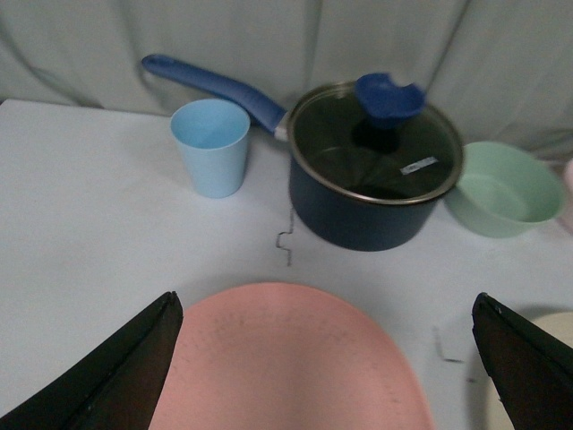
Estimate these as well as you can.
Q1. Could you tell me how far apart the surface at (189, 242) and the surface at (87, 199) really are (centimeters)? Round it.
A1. 13 cm.

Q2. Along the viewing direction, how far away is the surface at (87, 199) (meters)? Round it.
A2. 0.39 m.

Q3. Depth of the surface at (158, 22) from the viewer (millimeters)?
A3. 351 mm.

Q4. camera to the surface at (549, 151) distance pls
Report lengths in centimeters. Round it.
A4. 45 cm.

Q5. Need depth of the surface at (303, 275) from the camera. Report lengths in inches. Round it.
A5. 14 in.

